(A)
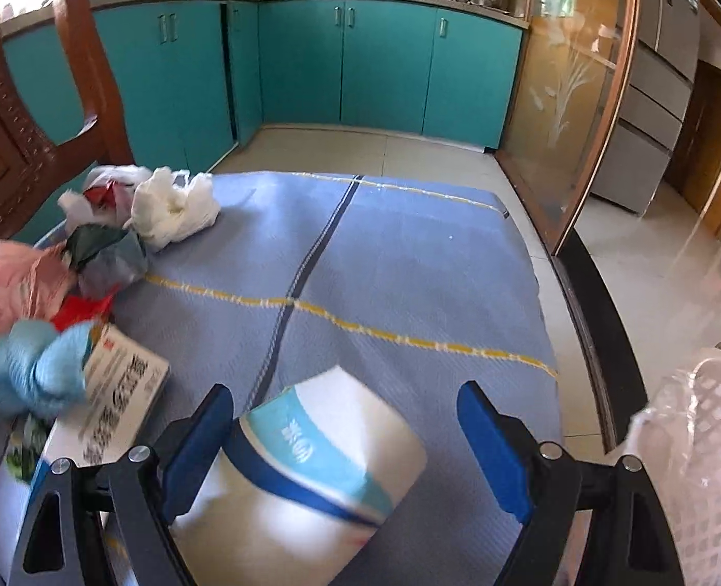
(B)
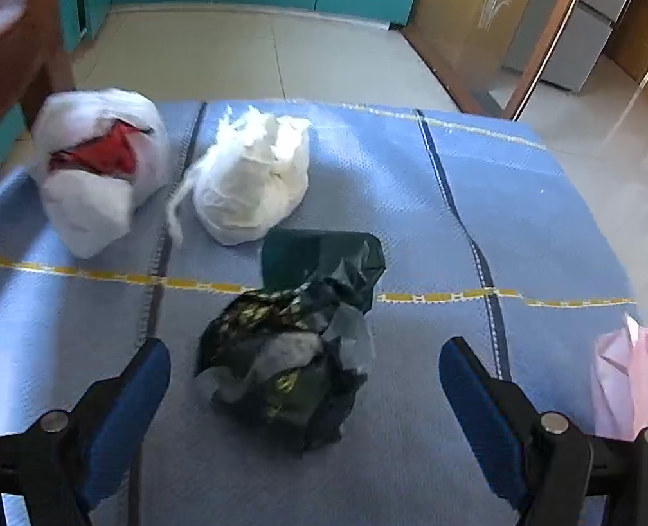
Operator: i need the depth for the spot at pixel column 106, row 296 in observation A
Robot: Approximately 14.3 centimeters.
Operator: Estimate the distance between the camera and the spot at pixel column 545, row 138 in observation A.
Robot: The spot at pixel column 545, row 138 in observation A sits about 99.4 centimeters away.
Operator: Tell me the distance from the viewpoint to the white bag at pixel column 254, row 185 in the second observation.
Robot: Approximately 16.5 centimeters.
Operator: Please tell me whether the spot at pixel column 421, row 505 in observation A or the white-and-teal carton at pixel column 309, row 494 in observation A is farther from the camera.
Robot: The spot at pixel column 421, row 505 in observation A lies farther out.
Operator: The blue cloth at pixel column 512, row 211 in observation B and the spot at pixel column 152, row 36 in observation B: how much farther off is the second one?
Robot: I'd say 87.6 centimeters.
